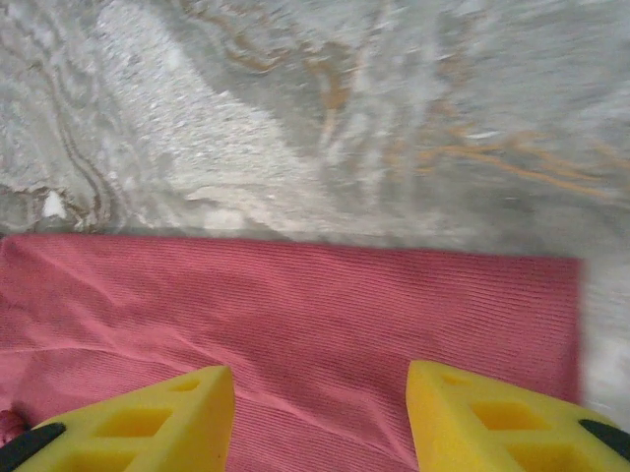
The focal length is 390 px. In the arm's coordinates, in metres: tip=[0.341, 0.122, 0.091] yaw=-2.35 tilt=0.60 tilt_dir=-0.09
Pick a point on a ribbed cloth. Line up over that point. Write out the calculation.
Ribbed cloth: at (318, 326)
Going straight down, the gripper lands at: (390, 320)
Offset right in the picture ≈ -0.034 m
Offset up in the picture ≈ -0.005 m
Picture right, in the arm's axes = (cos(yaw), sin(yaw)) = (cos(-2.35), sin(-2.35)) = (-0.703, -0.711)
Picture up, in the arm's axes = (-sin(yaw), cos(yaw)) = (0.711, -0.703)
Move = offset right × picture right + offset up × picture up = -0.034 × (-0.703, -0.711) + (-0.005) × (0.711, -0.703) = (0.020, 0.028) m
Goal = tip + move = (0.341, 0.122) + (0.020, 0.028) = (0.361, 0.150) m
Distance to move = √(0.020² + 0.028²) = 0.034 m
Lined up before moving (within 0.02 m)? 0.034 ≥ 0.02, so no
